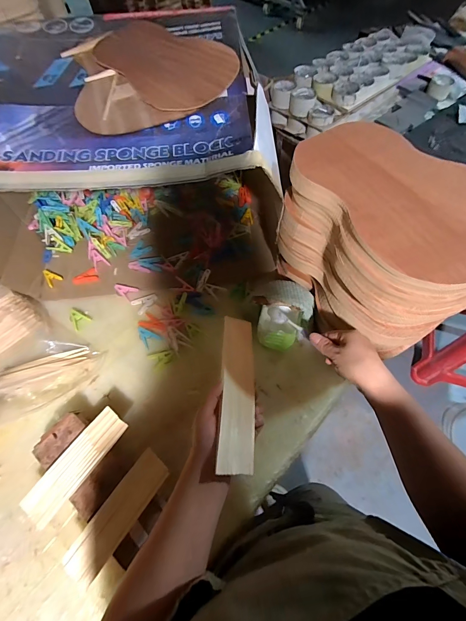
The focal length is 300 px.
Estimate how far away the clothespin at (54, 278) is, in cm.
71.4
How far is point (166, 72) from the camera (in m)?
0.527
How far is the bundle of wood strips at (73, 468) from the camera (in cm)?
47.7
